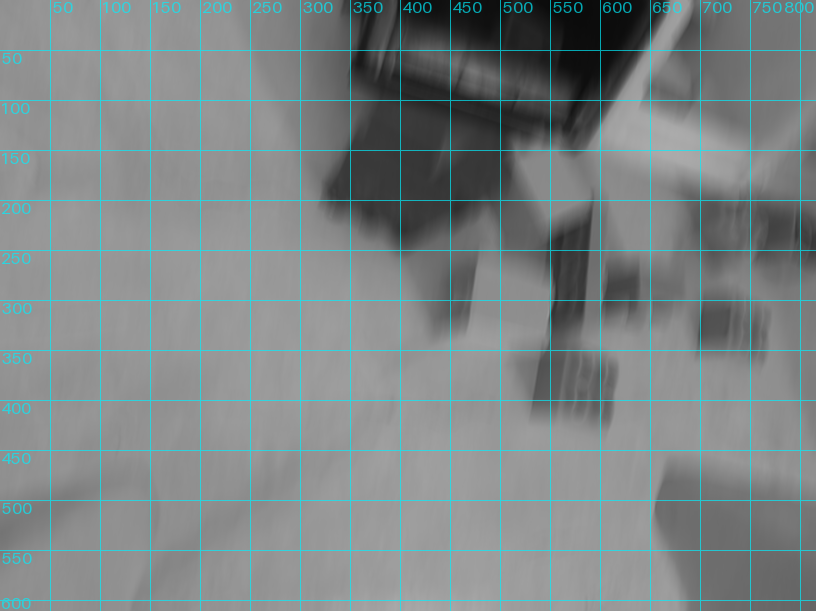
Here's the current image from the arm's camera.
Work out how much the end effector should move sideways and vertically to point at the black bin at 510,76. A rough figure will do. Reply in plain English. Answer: Pointing the fingers straight at the black bin at 510,76 calls for a shift of 5 cm right and 7 cm up.
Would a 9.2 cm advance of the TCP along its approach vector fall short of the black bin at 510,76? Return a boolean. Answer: true
